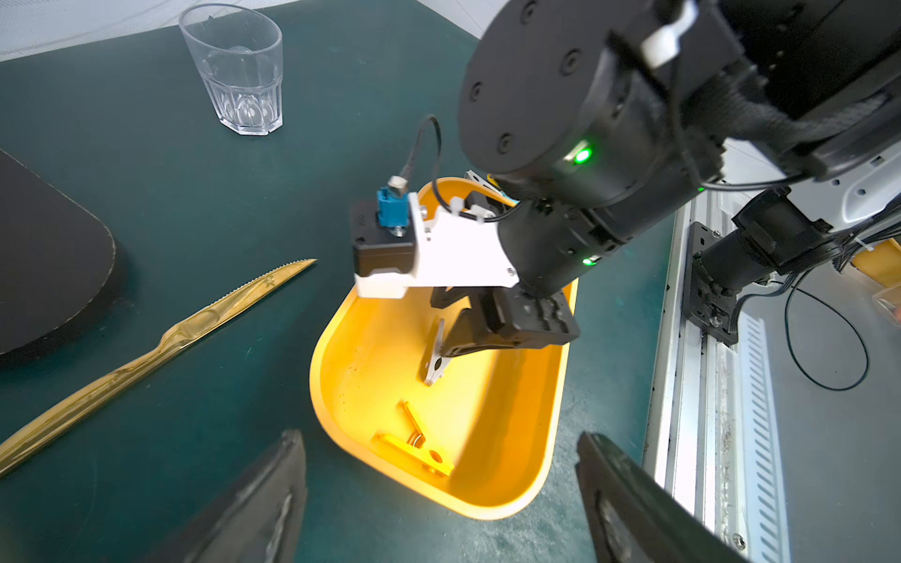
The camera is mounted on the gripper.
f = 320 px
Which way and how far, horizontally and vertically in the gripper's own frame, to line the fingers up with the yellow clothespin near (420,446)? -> Left 1.9 cm, down 12.5 cm
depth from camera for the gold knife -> 21.8 cm
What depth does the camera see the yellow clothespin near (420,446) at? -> 23.4 cm
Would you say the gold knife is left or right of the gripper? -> Left
